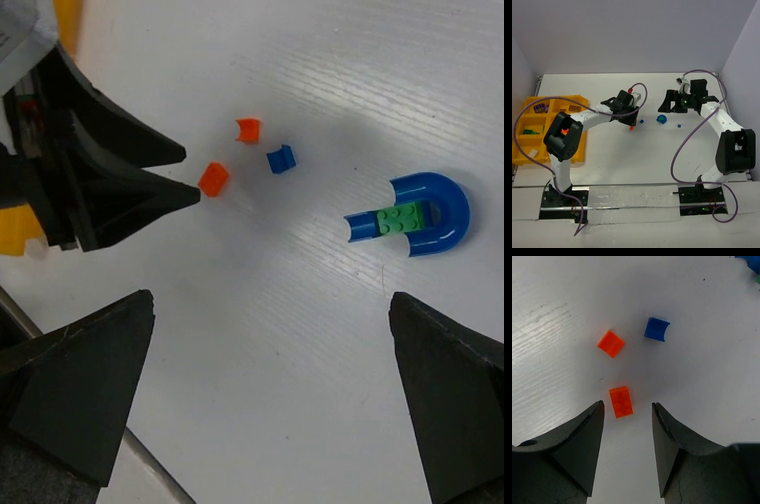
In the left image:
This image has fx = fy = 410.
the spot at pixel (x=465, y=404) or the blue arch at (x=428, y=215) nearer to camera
The spot at pixel (x=465, y=404)
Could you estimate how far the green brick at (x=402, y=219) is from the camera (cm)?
22.3cm
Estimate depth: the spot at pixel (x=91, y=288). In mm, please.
474mm
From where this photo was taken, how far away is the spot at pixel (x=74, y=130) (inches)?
8.0in
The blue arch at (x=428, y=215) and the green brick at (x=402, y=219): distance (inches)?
0.7in
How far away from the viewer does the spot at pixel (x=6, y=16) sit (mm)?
153mm
